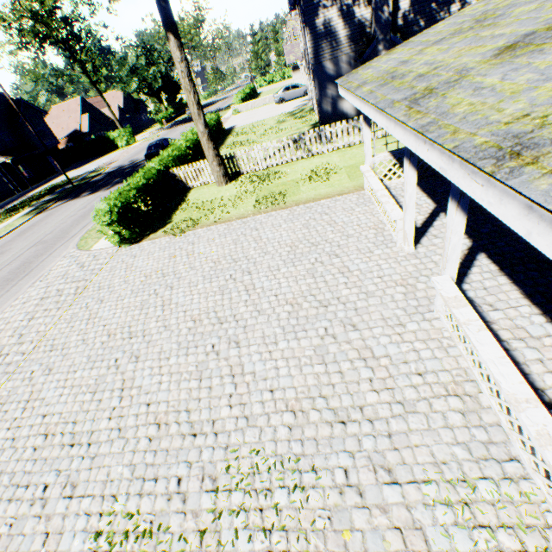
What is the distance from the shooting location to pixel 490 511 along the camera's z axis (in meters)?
3.12

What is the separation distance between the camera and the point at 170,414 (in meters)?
5.12

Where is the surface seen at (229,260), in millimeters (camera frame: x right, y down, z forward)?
(-1462, -478, 8742)

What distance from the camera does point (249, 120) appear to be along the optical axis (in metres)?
30.1

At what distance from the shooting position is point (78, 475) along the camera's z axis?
184 inches

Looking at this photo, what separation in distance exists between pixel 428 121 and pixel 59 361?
30.3ft

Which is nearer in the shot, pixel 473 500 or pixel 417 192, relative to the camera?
pixel 473 500

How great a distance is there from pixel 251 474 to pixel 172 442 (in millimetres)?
1574

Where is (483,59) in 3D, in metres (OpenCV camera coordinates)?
(2.88, -3.00, 3.83)

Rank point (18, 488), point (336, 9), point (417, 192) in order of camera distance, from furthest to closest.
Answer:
point (336, 9), point (417, 192), point (18, 488)

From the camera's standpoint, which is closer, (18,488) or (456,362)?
(456,362)

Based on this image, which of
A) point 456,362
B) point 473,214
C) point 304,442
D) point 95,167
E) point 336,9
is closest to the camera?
point 304,442

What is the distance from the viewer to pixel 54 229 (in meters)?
16.9

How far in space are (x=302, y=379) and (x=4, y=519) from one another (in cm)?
529

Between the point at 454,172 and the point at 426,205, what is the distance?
247 inches

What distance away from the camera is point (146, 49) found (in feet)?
174

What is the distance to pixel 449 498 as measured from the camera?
326 cm

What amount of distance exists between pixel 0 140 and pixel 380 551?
48575mm

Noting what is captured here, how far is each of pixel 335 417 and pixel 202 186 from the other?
14.5m

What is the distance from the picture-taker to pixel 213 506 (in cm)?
384

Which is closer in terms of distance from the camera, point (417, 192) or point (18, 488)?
point (18, 488)

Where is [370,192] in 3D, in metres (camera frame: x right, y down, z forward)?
(3.25, -2.87, 9.51)

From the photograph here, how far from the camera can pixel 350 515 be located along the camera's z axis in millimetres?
3402
